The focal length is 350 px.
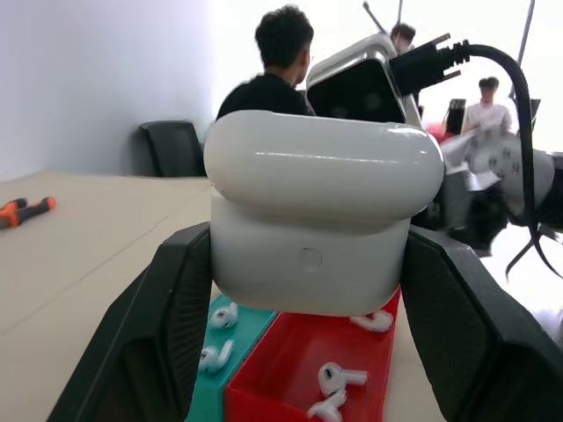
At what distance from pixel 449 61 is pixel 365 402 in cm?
19.4

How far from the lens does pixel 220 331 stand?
0.261 meters

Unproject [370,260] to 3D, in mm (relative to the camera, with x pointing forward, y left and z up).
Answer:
(86, -22, -12)

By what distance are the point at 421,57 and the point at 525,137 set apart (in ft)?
0.292

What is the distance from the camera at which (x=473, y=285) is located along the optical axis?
0.213 ft

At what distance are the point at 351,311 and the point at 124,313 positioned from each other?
0.178ft

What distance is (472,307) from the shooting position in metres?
0.061

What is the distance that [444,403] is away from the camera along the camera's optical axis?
0.069 m

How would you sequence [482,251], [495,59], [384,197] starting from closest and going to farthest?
[384,197]
[495,59]
[482,251]

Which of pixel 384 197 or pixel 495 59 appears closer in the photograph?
pixel 384 197

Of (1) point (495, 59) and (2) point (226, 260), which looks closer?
(2) point (226, 260)

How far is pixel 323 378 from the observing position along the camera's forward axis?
0.215 meters

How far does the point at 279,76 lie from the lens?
1005 millimetres

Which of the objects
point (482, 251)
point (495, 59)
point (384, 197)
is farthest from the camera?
point (482, 251)

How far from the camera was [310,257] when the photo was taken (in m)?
0.087

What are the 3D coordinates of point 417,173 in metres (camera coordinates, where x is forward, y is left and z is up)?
(0.075, -0.030, 0.008)

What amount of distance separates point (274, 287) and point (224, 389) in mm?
129

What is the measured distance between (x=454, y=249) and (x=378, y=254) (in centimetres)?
1.7

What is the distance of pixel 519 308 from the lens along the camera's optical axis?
61 millimetres

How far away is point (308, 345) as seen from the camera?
0.260 metres

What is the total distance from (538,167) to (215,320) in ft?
0.888

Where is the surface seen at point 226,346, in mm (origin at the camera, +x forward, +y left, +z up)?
(238, 37, -92)

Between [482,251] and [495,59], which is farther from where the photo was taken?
[482,251]
